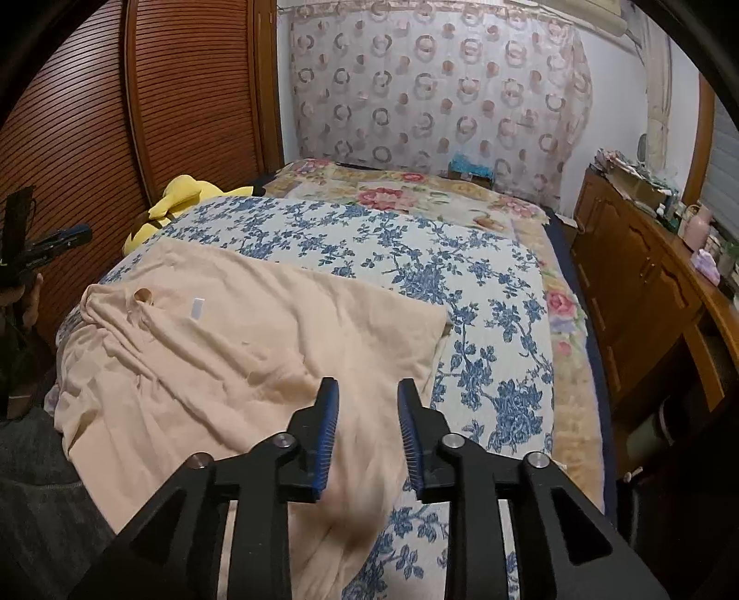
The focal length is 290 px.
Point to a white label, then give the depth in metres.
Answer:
[198, 308], 0.227 metres

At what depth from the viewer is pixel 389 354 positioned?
19.6 cm

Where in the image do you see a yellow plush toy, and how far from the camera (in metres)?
(185, 202), 0.728 metres

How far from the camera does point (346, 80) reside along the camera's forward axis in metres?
1.698

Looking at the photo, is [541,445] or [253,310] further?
[253,310]

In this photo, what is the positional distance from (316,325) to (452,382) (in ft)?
0.343

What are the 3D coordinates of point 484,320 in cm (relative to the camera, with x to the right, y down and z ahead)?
(9.4, 0.2, 22.7)

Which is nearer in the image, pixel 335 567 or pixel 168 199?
pixel 335 567

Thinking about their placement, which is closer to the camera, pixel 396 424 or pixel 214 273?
pixel 396 424

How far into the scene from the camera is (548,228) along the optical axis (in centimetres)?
118.5

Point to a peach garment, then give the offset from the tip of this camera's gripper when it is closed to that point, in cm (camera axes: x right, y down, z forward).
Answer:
(239, 350), offset (-9.0, -1.4, 6.2)

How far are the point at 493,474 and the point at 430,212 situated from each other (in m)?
1.183

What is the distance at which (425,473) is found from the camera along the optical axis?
7.1cm

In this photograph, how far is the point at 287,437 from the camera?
0.260 ft

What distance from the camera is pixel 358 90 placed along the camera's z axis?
5.710 ft

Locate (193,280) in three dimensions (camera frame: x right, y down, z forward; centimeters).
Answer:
(-17.6, -3.8, 25.9)

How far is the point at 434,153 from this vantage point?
1.921 metres

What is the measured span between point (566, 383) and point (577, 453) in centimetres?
16.5

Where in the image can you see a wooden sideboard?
(646, 286)

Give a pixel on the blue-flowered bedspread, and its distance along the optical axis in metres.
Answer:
(378, 239), 0.310 metres

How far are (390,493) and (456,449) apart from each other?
0.081 meters

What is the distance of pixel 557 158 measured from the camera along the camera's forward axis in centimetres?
153.4
